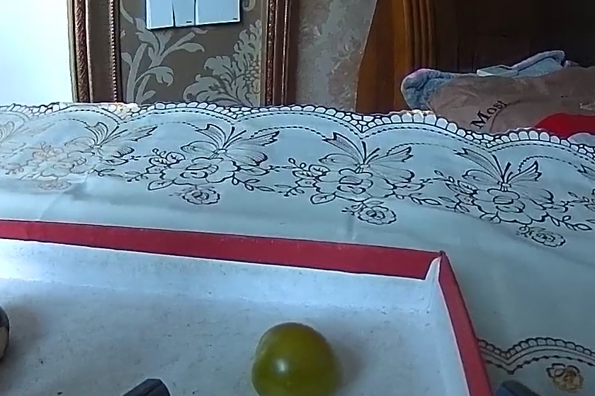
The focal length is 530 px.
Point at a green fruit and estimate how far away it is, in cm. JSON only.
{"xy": [295, 359], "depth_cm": 19.0}
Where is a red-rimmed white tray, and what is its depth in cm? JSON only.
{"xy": [109, 308], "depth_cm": 24.4}
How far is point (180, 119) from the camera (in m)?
0.492
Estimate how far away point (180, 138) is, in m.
0.456
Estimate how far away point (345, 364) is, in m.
0.226
